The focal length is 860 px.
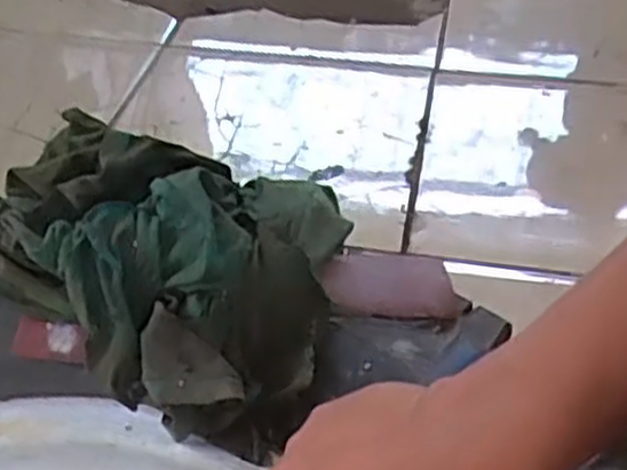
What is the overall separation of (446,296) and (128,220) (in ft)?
0.70

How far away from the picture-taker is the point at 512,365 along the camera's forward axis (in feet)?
1.13

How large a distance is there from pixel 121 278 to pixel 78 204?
3.21 inches

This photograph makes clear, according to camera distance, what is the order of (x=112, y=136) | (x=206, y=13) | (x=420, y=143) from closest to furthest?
(x=112, y=136)
(x=420, y=143)
(x=206, y=13)

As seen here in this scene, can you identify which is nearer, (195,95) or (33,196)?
(33,196)

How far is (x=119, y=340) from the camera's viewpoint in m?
0.51

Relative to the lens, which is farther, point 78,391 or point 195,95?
point 195,95

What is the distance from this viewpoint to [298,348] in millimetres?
517

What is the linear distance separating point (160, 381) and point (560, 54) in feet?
3.54

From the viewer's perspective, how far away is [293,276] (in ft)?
1.75

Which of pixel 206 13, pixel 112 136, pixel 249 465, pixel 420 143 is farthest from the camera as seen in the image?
pixel 206 13

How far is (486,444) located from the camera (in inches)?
12.75

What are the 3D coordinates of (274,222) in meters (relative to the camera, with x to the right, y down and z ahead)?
(-0.026, -0.008, 0.555)

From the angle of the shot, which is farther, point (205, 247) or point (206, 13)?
point (206, 13)

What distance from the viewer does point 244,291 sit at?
1.696ft

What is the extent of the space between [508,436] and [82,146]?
14.80 inches

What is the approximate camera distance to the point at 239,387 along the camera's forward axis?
493mm

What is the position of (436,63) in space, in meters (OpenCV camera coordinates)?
(0.180, -0.251, 1.268)

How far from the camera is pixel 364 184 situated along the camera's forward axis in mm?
1000

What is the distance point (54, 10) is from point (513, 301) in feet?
2.60

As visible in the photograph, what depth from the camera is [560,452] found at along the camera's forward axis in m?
0.33

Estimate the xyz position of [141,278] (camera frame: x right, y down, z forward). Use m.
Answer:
(-0.104, 0.026, 0.514)

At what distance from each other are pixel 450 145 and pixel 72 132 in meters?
0.58
